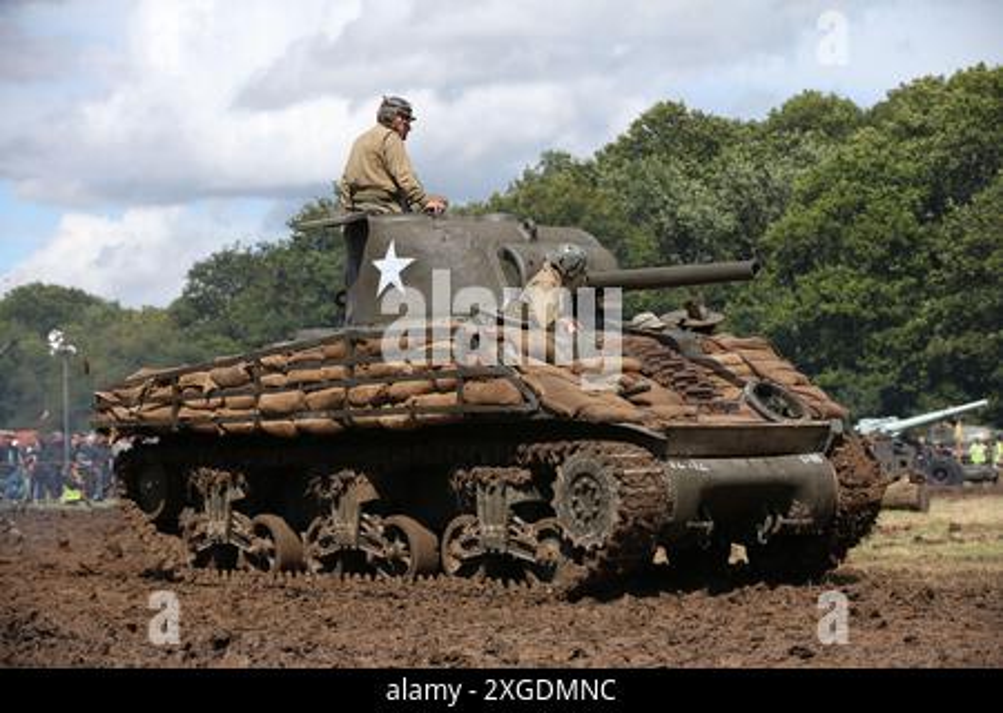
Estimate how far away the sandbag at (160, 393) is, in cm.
2006.2
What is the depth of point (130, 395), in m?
20.61
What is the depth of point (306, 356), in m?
18.17
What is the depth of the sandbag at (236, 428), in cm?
1898.4
